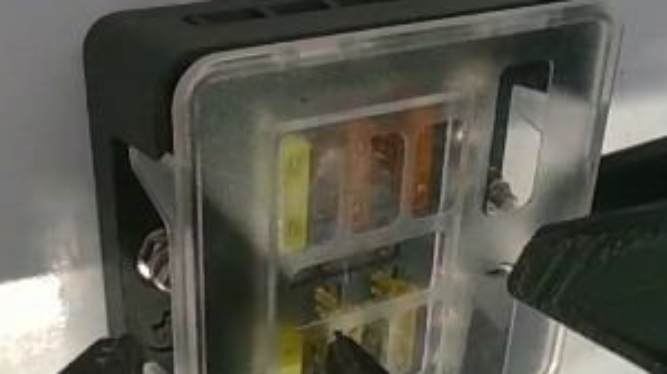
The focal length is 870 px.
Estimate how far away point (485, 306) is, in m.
0.169
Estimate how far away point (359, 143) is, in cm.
13.8
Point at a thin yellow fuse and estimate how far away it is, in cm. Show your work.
Pixel: (296, 148)
Endpoints: (294, 134), (294, 250)
Apparent span = 250 - 134 = 116 px
True span ≈ 1.9 cm
Distance from the camera = focal length * true span / apparent span = 870 * 1.9 / 116 = 14.2 cm
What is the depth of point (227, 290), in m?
0.136
